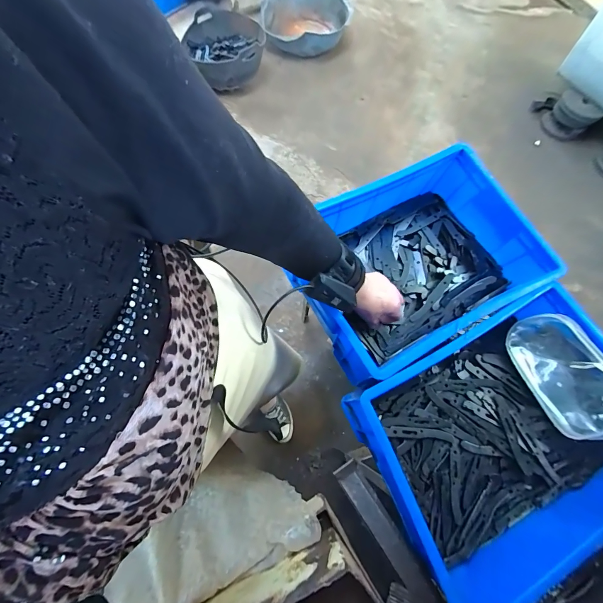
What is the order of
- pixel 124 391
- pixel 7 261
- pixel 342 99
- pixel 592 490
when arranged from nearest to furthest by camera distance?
pixel 7 261, pixel 124 391, pixel 592 490, pixel 342 99

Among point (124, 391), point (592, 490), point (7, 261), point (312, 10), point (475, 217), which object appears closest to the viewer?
point (7, 261)

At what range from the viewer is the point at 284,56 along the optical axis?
186.2cm

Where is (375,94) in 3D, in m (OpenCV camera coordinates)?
(0.394, -1.095, 1.649)

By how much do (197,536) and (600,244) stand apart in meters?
2.070

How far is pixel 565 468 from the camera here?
496 millimetres

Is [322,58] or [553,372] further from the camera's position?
[322,58]

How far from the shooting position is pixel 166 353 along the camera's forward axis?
0.558ft

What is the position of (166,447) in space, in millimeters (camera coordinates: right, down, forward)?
(-72, 78, 167)

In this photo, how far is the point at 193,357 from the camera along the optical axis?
197 millimetres

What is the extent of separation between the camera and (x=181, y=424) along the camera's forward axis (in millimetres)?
179

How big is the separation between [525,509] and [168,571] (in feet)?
1.713

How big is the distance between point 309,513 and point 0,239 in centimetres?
45.7

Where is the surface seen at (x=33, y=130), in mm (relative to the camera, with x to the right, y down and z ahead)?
(-77, -49, 90)

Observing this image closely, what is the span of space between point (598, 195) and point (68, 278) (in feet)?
6.996

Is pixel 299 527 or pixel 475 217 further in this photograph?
pixel 475 217

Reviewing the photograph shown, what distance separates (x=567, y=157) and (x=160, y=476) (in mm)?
2195

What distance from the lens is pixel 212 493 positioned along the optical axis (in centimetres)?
46.2

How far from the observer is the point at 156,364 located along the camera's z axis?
0.541 ft

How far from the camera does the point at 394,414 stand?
52.0 cm

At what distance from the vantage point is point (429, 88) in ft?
5.753

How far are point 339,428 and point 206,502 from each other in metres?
0.750

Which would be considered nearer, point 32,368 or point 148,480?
point 32,368
